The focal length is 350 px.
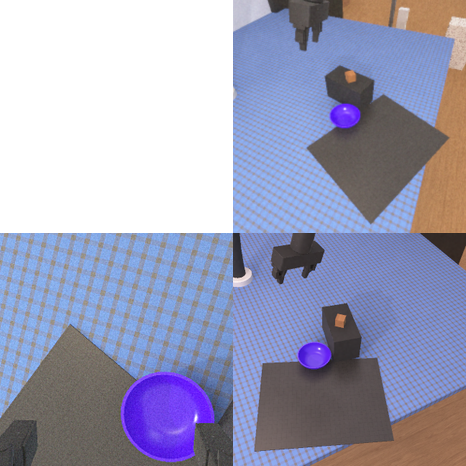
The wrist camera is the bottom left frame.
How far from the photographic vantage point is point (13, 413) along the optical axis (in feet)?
1.384

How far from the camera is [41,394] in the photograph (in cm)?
40.9

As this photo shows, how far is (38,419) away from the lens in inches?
16.34

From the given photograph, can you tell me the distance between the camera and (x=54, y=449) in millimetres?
416

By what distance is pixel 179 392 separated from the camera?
366mm

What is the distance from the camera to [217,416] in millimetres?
367

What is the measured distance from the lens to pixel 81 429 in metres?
0.404

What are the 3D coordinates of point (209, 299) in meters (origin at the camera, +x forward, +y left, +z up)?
(0.350, -0.094, 0.050)

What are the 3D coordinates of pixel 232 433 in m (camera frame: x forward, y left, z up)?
(0.296, -0.097, -0.070)

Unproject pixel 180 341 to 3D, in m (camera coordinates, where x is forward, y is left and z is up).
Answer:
(0.364, -0.066, 0.009)

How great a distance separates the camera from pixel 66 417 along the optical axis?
1.331ft

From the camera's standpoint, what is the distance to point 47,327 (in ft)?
1.302
